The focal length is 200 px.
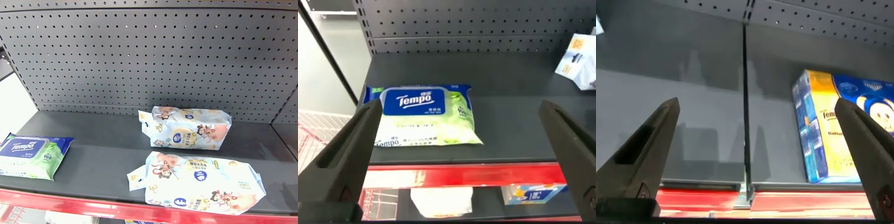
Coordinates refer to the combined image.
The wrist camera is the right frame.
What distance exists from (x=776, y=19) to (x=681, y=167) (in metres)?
0.31

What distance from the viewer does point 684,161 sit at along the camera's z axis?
237 mm

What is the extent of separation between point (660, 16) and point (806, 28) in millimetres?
271

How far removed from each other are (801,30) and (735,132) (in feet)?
0.86

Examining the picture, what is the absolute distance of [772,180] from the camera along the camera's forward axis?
0.859ft

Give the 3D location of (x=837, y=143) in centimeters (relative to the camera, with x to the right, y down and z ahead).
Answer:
(11.2, 3.9, 24.7)

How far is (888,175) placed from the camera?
79 millimetres

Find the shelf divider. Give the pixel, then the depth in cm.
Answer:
(745, 93), 31.3 cm

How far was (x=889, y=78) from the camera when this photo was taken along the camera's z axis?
1.330 ft

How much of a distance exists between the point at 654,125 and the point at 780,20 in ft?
1.18

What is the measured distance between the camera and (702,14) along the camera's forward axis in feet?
1.19

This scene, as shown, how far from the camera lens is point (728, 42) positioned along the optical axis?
1.132 ft

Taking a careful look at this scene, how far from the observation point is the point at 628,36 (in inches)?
11.67

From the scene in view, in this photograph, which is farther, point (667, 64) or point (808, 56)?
point (808, 56)

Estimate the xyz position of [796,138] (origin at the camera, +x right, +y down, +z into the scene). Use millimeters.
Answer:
(75, 38, 297)

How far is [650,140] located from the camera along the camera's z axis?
0.09 metres

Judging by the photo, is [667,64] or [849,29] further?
[849,29]

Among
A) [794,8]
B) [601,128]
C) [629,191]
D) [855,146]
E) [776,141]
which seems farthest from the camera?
[794,8]
